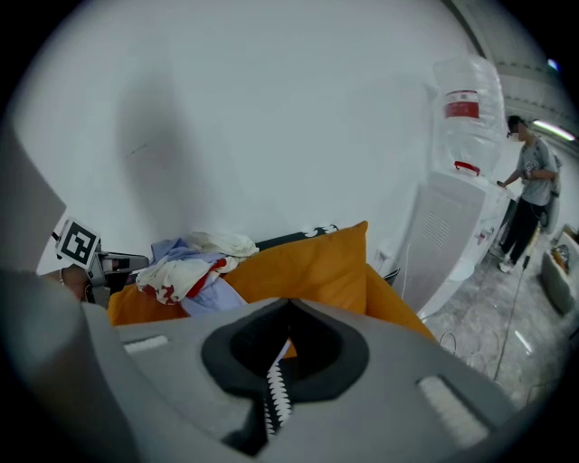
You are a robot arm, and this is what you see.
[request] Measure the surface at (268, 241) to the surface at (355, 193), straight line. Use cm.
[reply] About 33.3 cm apart.
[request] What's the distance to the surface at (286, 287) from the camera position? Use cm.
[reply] Somewhere near 26.6 cm.
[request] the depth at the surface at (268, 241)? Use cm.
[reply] Approximately 41.6 cm.
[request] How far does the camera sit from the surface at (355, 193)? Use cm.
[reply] The camera is 43.0 cm from the surface at (355, 193).
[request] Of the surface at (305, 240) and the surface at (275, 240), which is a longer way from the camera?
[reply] The farther one is the surface at (275, 240).
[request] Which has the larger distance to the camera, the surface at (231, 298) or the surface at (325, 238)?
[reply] The surface at (325, 238) is further away.
